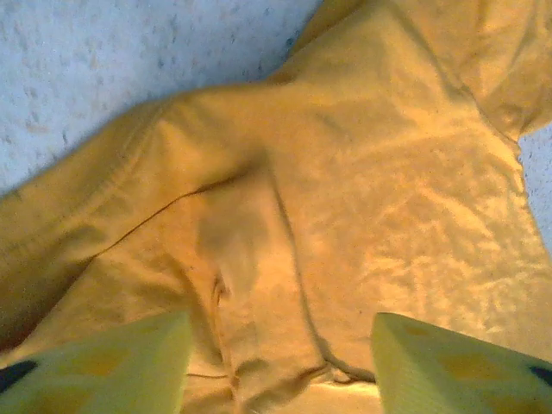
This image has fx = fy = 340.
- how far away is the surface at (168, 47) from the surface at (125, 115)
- 3.8 cm
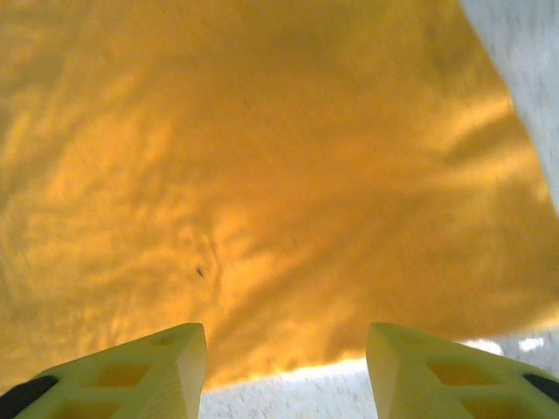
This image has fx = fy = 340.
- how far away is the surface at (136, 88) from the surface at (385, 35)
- 19.4 cm
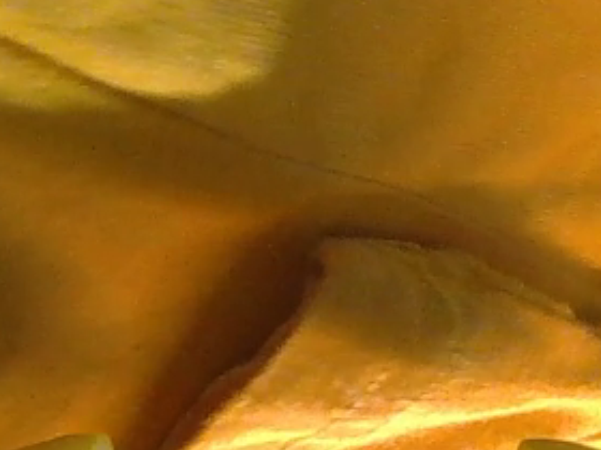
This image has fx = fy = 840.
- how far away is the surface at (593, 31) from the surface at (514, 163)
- 2.2 cm
